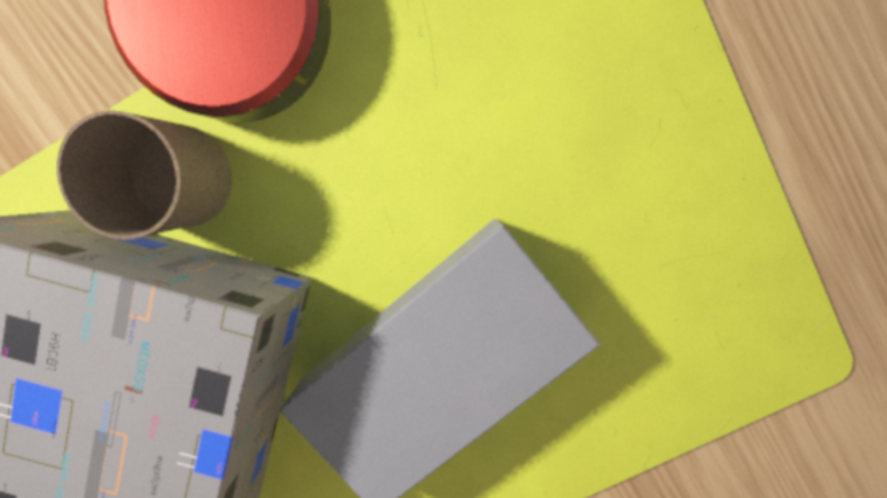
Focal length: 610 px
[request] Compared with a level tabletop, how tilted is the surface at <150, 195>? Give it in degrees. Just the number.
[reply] 1
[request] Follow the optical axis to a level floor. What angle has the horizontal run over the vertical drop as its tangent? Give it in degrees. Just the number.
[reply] 7
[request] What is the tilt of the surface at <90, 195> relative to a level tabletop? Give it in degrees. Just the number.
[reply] 90
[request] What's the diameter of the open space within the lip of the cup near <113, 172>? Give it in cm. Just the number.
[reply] 4.4
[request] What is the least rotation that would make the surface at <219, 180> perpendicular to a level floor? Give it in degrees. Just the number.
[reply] 0
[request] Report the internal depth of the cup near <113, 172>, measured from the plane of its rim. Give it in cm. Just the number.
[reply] 5.2
